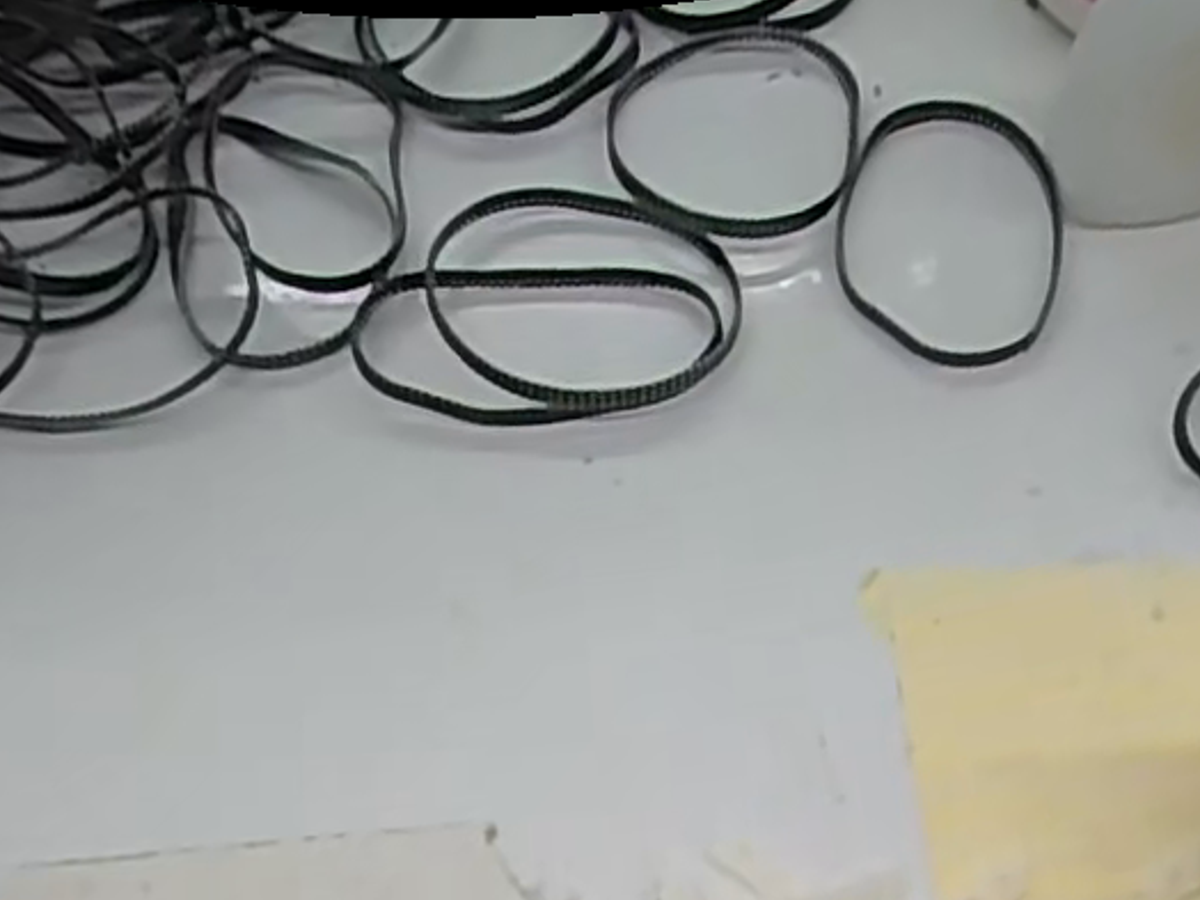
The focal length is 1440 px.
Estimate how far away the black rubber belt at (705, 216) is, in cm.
31.5
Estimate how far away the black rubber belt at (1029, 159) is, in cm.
30.5
